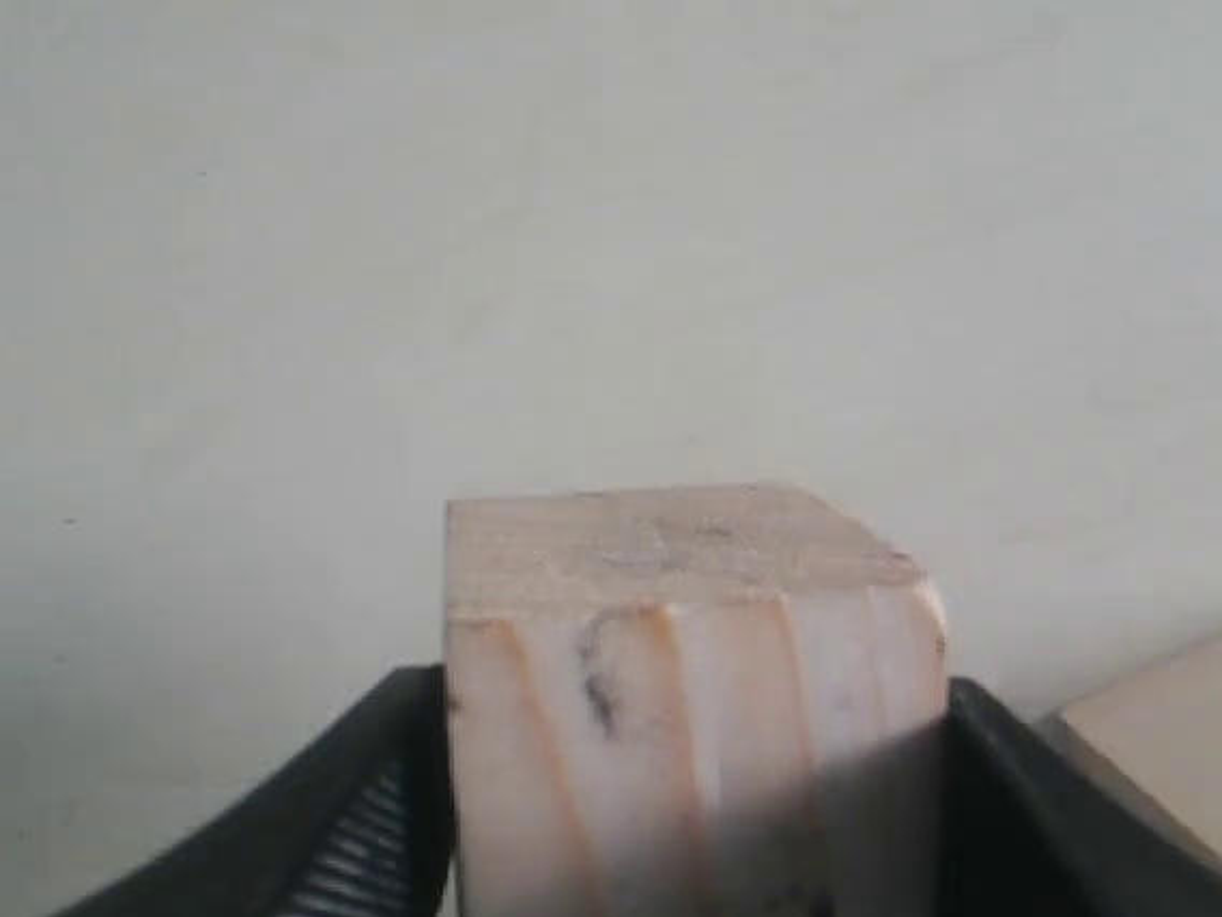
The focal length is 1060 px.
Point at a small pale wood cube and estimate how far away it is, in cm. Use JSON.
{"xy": [700, 679], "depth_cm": 9.7}
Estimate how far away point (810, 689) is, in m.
0.099
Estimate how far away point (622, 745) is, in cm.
9.7
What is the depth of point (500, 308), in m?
0.213
